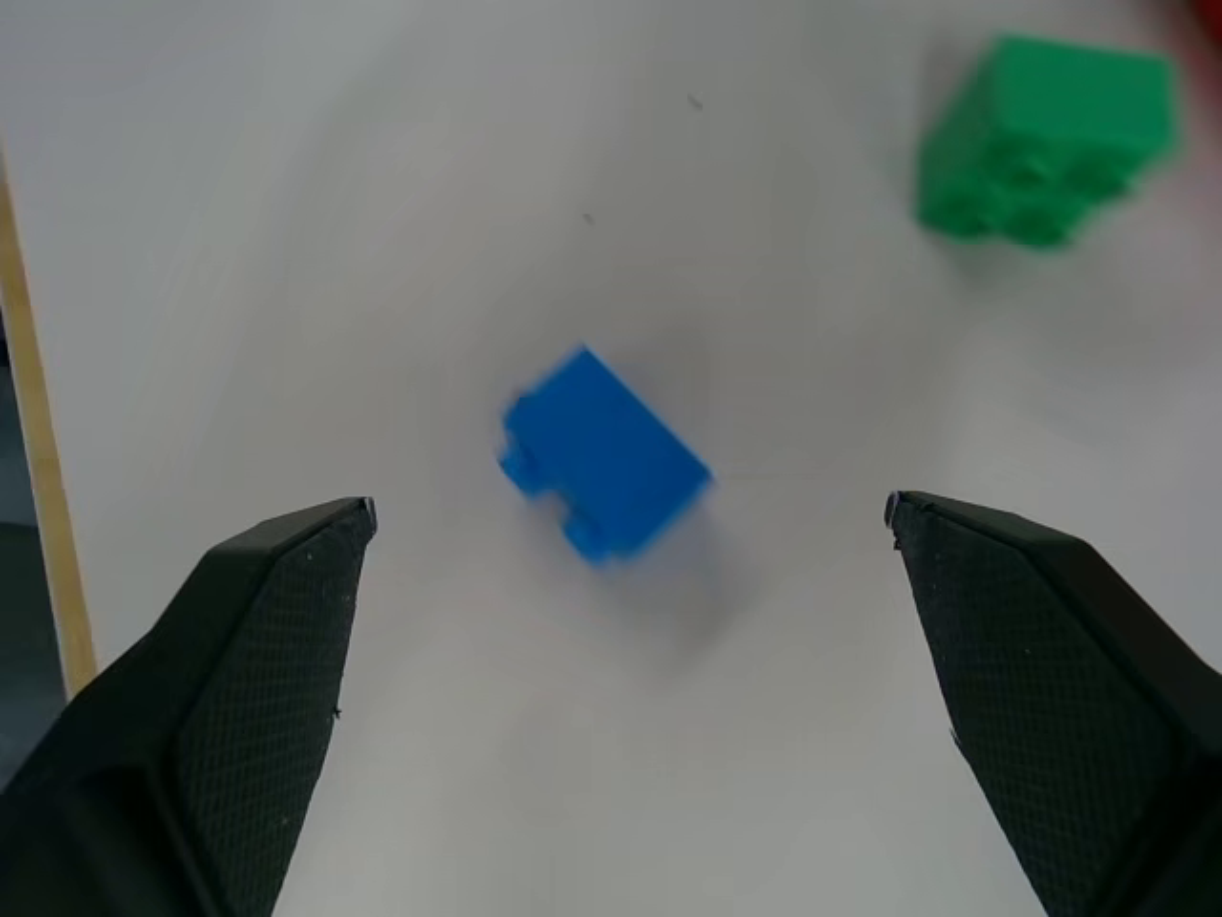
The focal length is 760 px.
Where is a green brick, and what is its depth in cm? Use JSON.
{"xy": [1051, 134], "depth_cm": 12.1}
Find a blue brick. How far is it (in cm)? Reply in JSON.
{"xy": [587, 444], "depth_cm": 12.0}
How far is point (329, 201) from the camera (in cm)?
14.8
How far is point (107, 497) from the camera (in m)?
0.133
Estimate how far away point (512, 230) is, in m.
0.148
